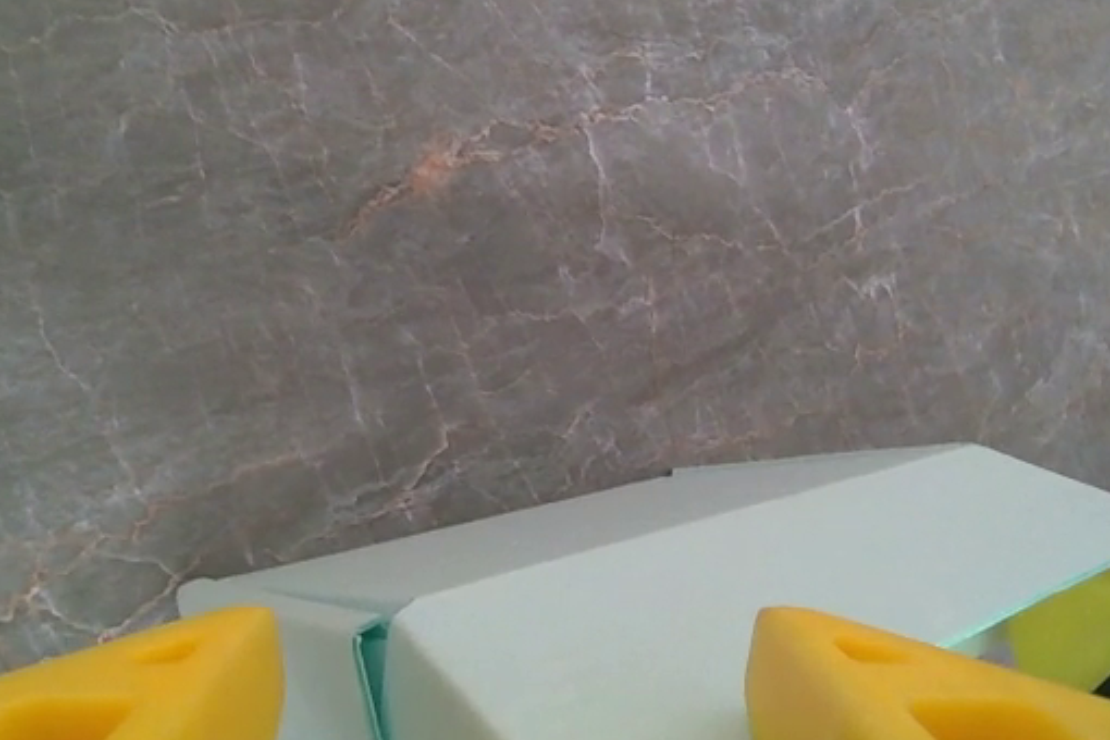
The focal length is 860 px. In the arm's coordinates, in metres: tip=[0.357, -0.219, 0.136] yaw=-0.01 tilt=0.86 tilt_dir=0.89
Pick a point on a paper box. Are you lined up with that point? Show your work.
Paper box: at (516, 682)
Spot straight below the gripper: (435, 628)
Gap right in the image: about 0.006 m
Gap up in the image: about -0.006 m
Image right, in the arm's axes = (cos(yaw), sin(yaw)) = (cos(-0.01), sin(-0.01)) = (1.000, -0.010)
Image up, in the arm's axes = (-sin(yaw), cos(yaw)) = (0.010, 1.000)
Move = gap right * image right + gap up * image up = 0.006 * (1.000, -0.010) + (-0.006) * (0.010, 1.000) = (0.006, -0.006) m
Goal = tip + move = (0.357, -0.219) + (0.006, -0.006) = (0.363, -0.225) m
Distance to move = sqrt(0.006^2 + (-0.006)^2) = 0.008 m
Lined up (within 0.02 m)? 0.008 < 0.02, so yes
